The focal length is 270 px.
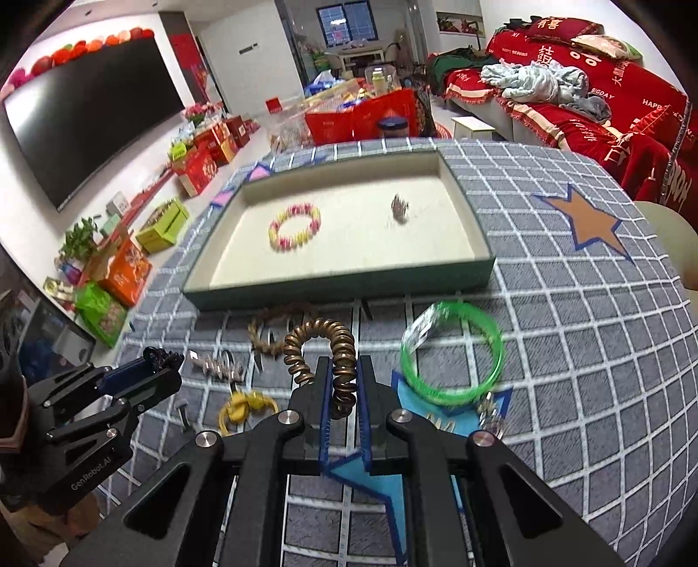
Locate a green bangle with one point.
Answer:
(452, 353)

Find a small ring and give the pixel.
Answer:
(399, 207)

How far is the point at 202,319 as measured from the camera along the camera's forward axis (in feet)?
0.827

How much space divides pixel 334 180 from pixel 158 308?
288 millimetres

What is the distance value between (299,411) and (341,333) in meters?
0.055

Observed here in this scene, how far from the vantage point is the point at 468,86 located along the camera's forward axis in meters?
1.348

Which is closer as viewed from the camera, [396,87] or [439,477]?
[439,477]

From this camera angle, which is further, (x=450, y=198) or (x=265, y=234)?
(x=265, y=234)

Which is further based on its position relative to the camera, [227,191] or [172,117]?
[172,117]

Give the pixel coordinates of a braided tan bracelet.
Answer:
(271, 334)

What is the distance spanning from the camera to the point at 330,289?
0.216 metres

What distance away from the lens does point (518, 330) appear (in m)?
0.175

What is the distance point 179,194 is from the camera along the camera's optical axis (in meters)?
1.836

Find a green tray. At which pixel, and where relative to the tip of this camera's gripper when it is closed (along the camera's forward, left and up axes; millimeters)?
[340, 292], offset (90, 2, 41)

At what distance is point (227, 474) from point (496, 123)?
190.8cm

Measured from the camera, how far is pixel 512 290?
19.6 cm

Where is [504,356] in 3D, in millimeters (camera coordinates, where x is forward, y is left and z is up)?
(167, -119, -43)

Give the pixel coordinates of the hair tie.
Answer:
(325,338)

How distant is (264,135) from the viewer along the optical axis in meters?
2.541

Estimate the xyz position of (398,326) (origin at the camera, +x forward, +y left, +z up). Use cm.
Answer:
(20.3, -4.4, -2.2)

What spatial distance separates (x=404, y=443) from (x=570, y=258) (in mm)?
265

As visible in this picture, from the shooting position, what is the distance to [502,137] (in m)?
1.256
